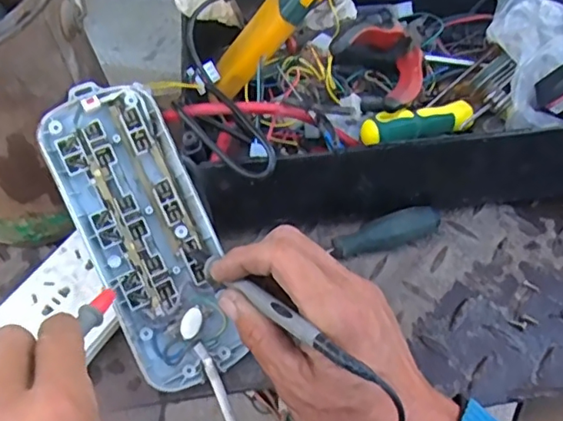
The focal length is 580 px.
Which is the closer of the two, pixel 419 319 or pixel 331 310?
pixel 331 310

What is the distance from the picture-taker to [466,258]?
41.6 cm

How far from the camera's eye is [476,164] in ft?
1.26

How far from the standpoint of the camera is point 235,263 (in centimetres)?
32.4

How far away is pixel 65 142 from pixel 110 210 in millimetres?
50

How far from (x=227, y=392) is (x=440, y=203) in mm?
203

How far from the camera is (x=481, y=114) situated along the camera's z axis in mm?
436

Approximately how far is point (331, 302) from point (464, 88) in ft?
0.81

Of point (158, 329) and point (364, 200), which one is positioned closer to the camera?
point (158, 329)

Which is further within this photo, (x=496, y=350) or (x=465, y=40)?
(x=465, y=40)

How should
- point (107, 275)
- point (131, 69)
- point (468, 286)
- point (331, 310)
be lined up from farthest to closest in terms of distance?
point (131, 69)
point (468, 286)
point (107, 275)
point (331, 310)

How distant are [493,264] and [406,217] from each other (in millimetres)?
70

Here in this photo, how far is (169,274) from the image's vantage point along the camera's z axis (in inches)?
14.50

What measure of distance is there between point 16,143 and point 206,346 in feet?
0.59

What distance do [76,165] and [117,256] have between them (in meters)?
0.06

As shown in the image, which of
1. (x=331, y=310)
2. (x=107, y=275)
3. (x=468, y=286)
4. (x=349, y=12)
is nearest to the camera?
(x=331, y=310)

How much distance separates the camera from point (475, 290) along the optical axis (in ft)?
1.32

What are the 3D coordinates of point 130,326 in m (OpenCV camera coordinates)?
(-0.094, 0.073, 0.364)

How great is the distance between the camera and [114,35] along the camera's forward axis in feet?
3.67

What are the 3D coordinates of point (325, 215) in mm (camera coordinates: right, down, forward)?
(33, 4, 430)

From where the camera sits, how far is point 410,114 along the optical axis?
0.41 m

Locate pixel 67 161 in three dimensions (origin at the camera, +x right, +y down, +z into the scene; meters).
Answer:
(-0.133, -0.030, 0.361)

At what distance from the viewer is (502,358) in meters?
0.37
